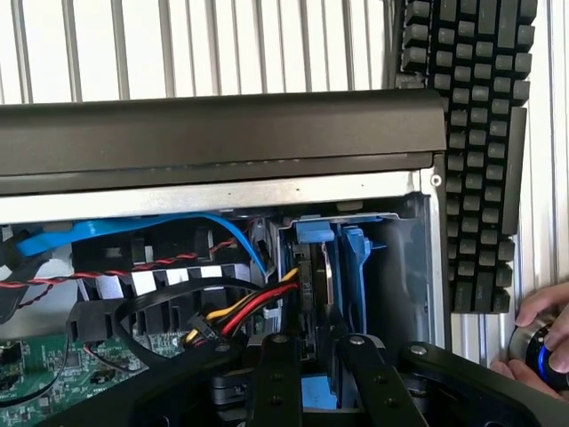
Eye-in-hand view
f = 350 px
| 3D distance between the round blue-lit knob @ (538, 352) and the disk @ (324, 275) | 296 mm. |
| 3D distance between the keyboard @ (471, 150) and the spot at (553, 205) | 123 mm. |
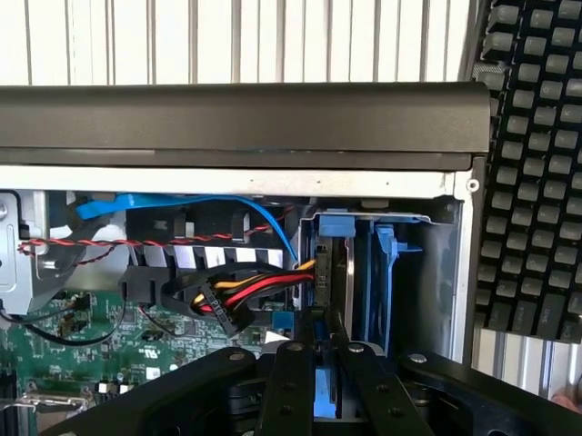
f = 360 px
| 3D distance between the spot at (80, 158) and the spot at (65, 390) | 295 mm. |
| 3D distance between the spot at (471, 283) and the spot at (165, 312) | 266 mm. |
